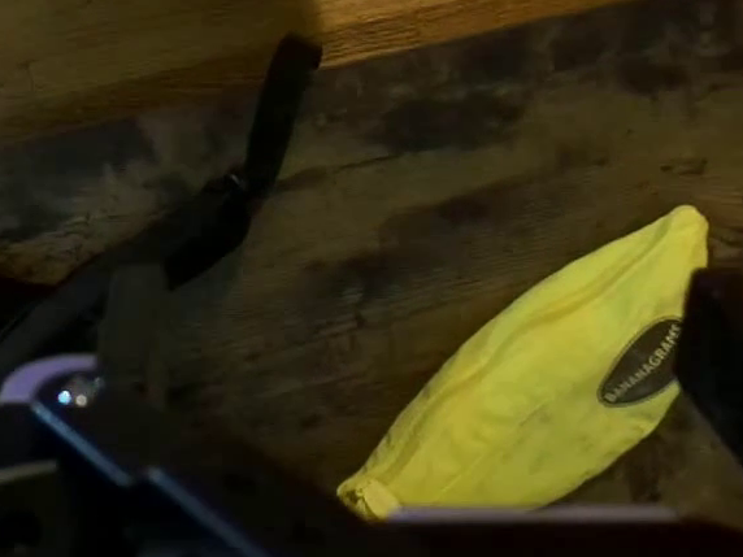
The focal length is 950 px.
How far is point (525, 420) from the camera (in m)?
0.439
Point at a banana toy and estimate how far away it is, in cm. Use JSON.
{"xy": [517, 382], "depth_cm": 43.9}
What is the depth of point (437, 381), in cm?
46.5
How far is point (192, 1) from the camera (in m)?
1.221
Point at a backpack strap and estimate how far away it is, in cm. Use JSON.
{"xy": [281, 114], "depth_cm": 46.9}
